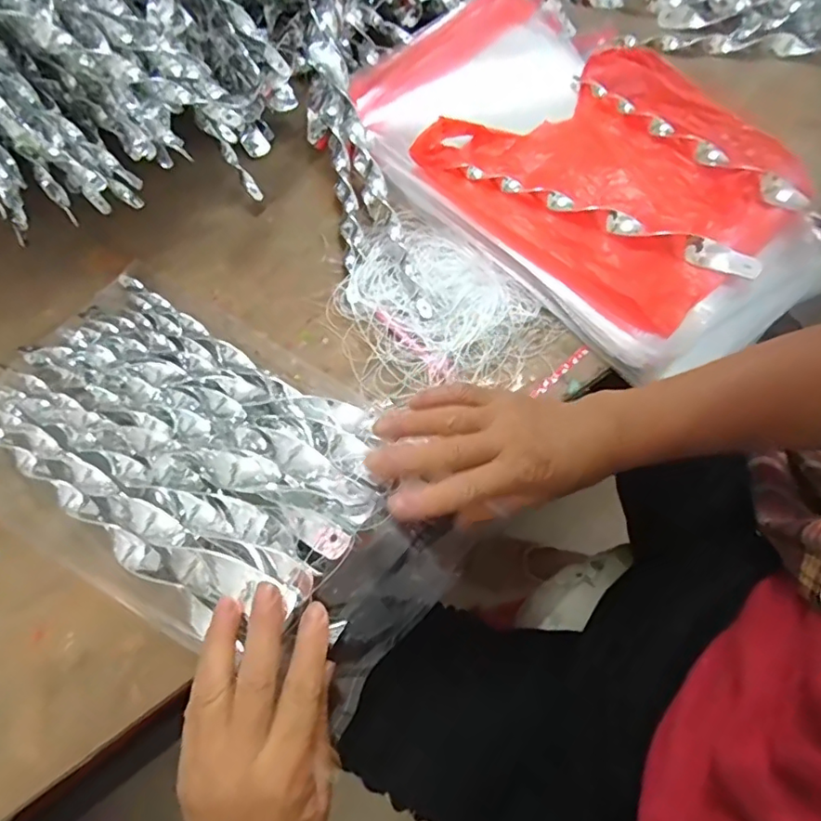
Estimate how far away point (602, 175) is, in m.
0.498
